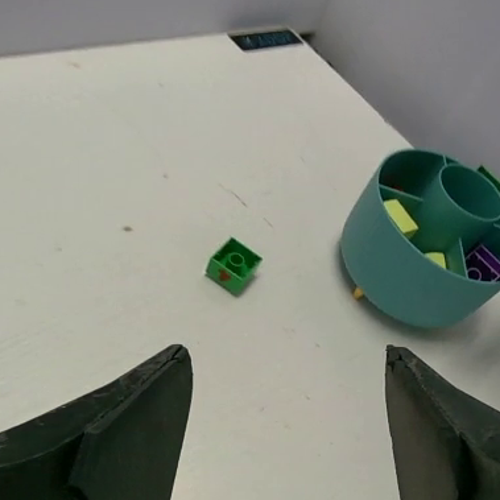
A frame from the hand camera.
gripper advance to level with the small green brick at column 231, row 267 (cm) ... 20
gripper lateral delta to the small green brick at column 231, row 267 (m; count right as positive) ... -0.06
